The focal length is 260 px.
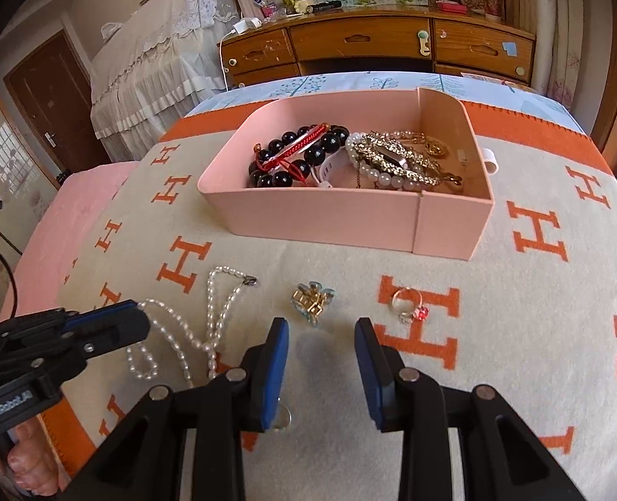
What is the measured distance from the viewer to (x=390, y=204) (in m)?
0.120

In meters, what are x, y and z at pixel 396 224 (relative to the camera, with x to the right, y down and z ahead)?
(0.046, -0.014, 0.130)

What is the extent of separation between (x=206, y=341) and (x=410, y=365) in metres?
0.120

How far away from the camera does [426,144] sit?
19.0cm

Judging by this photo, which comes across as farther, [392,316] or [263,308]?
[263,308]

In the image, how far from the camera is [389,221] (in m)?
0.130

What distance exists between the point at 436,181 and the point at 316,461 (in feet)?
0.550

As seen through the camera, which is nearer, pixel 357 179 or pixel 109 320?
pixel 109 320

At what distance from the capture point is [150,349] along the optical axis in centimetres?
15.5

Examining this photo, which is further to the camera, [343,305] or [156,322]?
[156,322]

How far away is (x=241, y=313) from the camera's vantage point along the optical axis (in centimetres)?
15.3

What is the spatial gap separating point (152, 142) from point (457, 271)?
173.2cm

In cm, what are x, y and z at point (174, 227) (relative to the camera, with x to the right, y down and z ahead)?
(-12.6, -2.2, 22.2)

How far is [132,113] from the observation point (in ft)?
3.821

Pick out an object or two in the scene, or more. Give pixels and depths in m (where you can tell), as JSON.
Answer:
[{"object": "blue flower clip", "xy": [312, 302], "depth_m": 0.131}, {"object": "pink box", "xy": [320, 218], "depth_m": 0.146}, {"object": "black bead bracelet", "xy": [313, 155]}, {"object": "wooden dresser", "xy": [362, 44], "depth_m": 0.660}, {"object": "red stone", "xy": [410, 309], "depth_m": 0.128}]

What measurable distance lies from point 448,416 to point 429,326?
0.065 m

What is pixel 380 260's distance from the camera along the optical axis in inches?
5.87

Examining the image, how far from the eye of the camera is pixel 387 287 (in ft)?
0.456
